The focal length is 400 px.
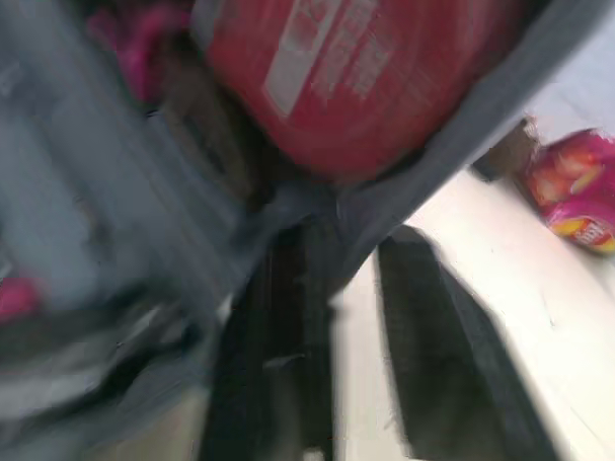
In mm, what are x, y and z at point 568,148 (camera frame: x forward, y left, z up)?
(460, -306, 96)

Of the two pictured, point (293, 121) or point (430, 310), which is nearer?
point (430, 310)

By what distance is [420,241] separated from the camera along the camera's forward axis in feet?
0.245

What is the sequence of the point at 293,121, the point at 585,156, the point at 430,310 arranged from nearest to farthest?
the point at 430,310, the point at 293,121, the point at 585,156

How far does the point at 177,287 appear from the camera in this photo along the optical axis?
0.112 m

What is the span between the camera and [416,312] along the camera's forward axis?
6.7cm

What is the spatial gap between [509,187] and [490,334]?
51.3cm

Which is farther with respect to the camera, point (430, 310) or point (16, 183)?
point (16, 183)

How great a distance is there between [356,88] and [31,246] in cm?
10.6

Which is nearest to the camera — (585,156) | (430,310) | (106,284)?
(430,310)

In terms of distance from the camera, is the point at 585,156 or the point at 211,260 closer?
the point at 211,260

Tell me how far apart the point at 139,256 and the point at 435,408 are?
9.0 centimetres

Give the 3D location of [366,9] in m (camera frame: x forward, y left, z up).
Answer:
(0.069, -0.010, 0.039)

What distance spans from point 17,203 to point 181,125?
2.19 inches

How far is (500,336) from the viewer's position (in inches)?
2.58

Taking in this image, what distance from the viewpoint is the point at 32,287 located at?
0.113m

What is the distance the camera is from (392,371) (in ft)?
0.238

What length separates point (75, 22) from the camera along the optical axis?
0.132 metres

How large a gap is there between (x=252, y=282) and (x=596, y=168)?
510 millimetres

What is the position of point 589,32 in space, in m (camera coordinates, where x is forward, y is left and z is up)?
(0.065, -0.047, 0.033)

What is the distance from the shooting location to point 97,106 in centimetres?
13.0

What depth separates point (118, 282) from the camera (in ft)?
0.370
